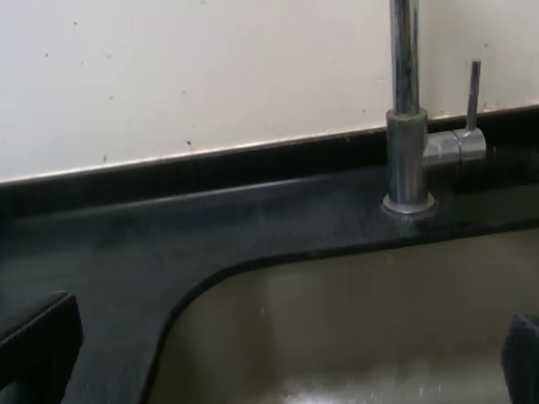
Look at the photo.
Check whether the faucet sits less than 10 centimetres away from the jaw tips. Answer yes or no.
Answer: No
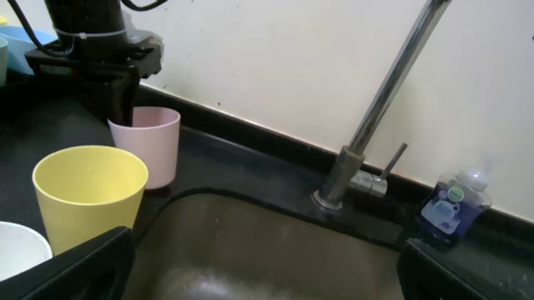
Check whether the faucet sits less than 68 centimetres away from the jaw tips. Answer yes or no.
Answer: Yes
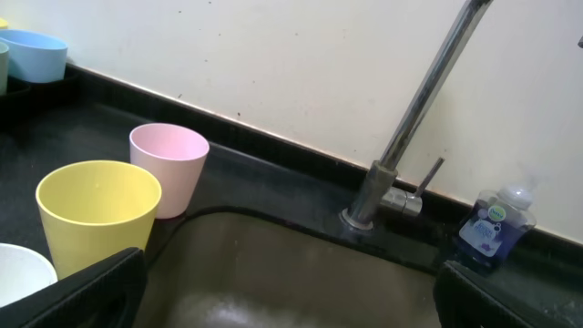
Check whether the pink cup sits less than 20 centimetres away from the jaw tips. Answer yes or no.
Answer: No
